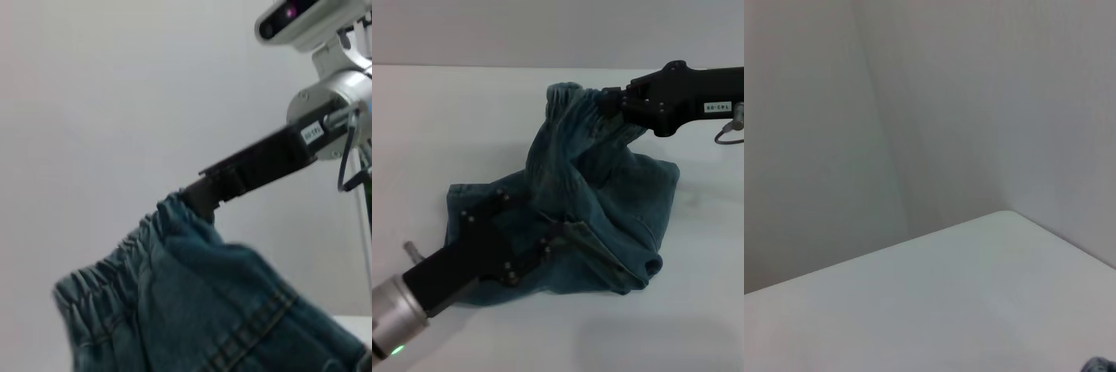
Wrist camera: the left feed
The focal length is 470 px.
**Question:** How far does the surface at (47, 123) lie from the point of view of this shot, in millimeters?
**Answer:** 526 mm.

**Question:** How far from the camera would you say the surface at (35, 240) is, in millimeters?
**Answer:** 501 mm.

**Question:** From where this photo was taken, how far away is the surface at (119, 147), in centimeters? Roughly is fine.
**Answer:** 61 cm.

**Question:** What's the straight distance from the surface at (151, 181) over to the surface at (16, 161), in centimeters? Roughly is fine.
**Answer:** 20 cm.

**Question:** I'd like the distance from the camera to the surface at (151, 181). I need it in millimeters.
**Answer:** 646 mm.

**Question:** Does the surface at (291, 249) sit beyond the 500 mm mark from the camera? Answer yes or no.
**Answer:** Yes.

